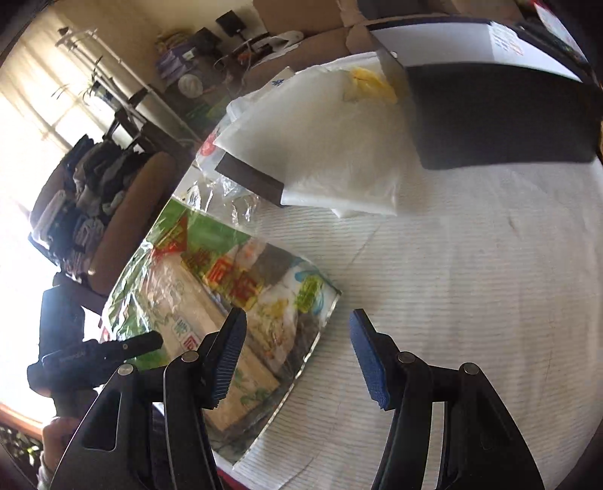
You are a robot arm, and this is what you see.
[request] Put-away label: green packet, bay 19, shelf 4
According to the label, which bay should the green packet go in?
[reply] Bay 19
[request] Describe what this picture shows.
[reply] A gripper reaches over a table with a white ribbed cover holding a green printed packet, a white plastic bag and an open black box, with a sofa and a chair piled with clothes behind.
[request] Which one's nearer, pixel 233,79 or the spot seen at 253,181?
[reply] The spot seen at 253,181.
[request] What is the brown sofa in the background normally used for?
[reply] It is used for sitting or resting on.
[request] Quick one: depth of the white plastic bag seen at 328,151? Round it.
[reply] 10 inches.
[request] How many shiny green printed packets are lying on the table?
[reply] One
